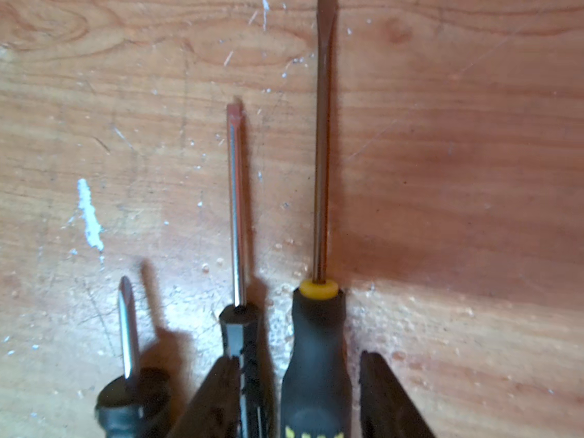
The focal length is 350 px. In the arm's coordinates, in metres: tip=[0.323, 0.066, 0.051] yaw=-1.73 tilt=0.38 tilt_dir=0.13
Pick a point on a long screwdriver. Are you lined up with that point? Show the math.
Long screwdriver: pixel (314, 411)
Where the gripper would land: (309, 336)
Offset right in the image ≈ 0.002 m
Offset up in the image ≈ -0.021 m
Image right, in the arm's axes = (cos(yaw), sin(yaw)) = (cos(-1.73), sin(-1.73)) = (-0.159, -0.987)
Image up, in the arm's axes = (-sin(yaw), cos(yaw)) = (0.987, -0.159)
Move = offset right * image right + offset up * image up = 0.002 * (-0.159, -0.987) + (-0.021) * (0.987, -0.159) = (-0.021, 0.001) m
Goal = tip + move = (0.323, 0.066) + (-0.021, 0.001) = (0.302, 0.067) m
Distance to move = sqrt((-0.021)^2 + 0.001^2) = 0.021 m
Lined up (within 0.02 m)? 0.021 >= 0.02, so no
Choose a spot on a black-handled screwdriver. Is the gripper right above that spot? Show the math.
Black-handled screwdriver: pixel (132, 400)
Where the gripper would land: (309, 336)
Offset right in the image ≈ -0.064 m
Offset up in the image ≈ -0.026 m
Image right, in the arm's axes = (cos(yaw), sin(yaw)) = (cos(-1.73), sin(-1.73)) = (-0.159, -0.987)
Image up, in the arm's axes = (-sin(yaw), cos(yaw)) = (0.987, -0.159)
Move = offset right * image right + offset up * image up = -0.064 * (-0.159, -0.987) + (-0.026) * (0.987, -0.159) = (-0.015, 0.067) m
Goal = tip + move = (0.323, 0.066) + (-0.015, 0.067) = (0.308, 0.133) m
Distance to move = sqrt((-0.015)^2 + 0.067^2) = 0.069 m
Lined up (within 0.02 m)? 0.069 >= 0.02, so no
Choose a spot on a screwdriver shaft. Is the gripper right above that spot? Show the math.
Screwdriver shaft: pixel (235, 106)
Where the gripper would land: (309, 336)
Offset right in the image ≈ -0.029 m
Offset up in the image ≈ 0.071 m
Image right, in the arm's axes = (cos(yaw), sin(yaw)) = (cos(-1.73), sin(-1.73)) = (-0.159, -0.987)
Image up, in the arm's axes = (-sin(yaw), cos(yaw)) = (0.987, -0.159)
Move = offset right * image right + offset up * image up = -0.029 * (-0.159, -0.987) + 0.071 * (0.987, -0.159) = (0.075, 0.017) m
Goal = tip + move = (0.323, 0.066) + (0.075, 0.017) = (0.398, 0.083) m
Distance to move = sqrt(0.075^2 + 0.017^2) = 0.077 m
Lined up (within 0.02 m)? 0.077 >= 0.02, so no
